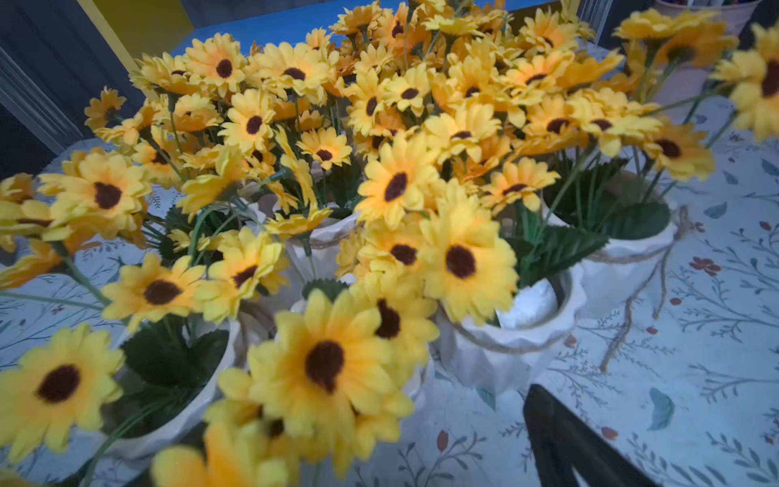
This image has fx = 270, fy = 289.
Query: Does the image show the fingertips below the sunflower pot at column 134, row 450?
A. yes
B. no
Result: B
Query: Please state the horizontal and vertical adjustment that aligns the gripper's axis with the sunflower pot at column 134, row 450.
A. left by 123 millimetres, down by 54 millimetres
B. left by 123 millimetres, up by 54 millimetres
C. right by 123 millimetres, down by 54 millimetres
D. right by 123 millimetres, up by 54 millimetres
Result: A
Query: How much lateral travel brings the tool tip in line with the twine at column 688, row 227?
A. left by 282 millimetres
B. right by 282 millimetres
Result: B
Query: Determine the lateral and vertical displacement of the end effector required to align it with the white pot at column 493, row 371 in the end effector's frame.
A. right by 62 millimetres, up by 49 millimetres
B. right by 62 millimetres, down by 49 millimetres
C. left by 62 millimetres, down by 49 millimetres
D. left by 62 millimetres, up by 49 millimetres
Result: B
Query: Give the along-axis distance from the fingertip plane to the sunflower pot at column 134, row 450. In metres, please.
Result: 0.012 metres
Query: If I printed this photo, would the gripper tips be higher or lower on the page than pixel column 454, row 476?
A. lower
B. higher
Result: B
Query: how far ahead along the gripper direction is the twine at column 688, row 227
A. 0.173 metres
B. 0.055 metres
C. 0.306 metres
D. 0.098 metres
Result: A
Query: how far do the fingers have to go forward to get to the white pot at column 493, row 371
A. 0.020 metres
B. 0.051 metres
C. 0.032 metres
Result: B
